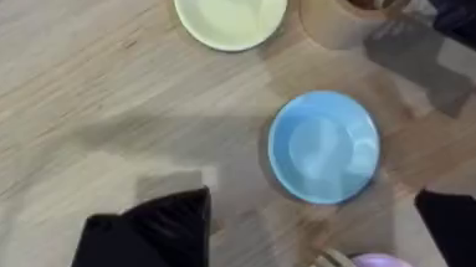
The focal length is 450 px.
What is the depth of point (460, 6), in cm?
20.7
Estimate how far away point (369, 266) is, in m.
0.321
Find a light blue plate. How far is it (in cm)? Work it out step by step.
Pixel: (322, 133)
Endpoints: (324, 91), (324, 203)
Size in pixels = 203 - 91 = 112 px
True size: about 7.9 cm
Depth = focal length * true size / size in pixels = 450 * 7.9 / 112 = 31.7 cm
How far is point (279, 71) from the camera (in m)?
0.331
